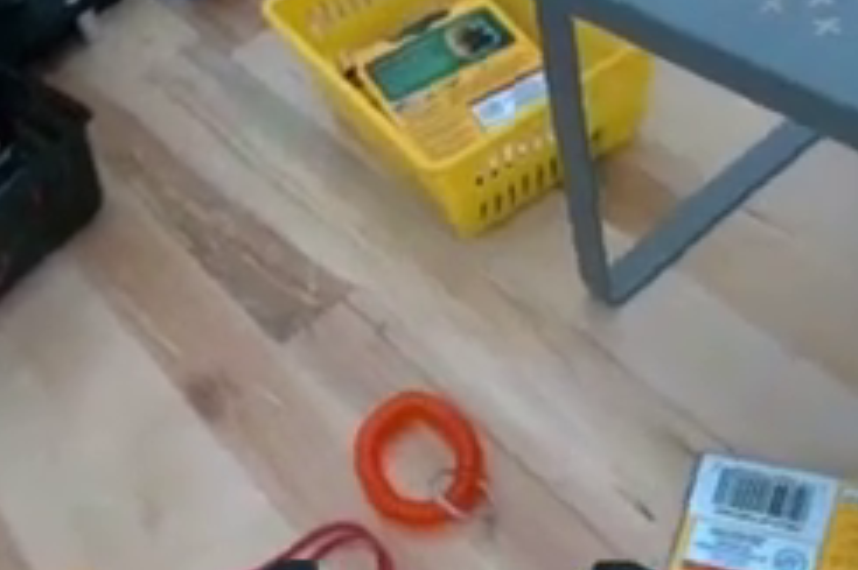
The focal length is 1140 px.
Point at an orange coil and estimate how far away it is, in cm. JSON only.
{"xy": [411, 407], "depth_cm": 42.9}
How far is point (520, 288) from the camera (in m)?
0.451
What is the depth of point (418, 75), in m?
0.506
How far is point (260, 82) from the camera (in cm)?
57.3
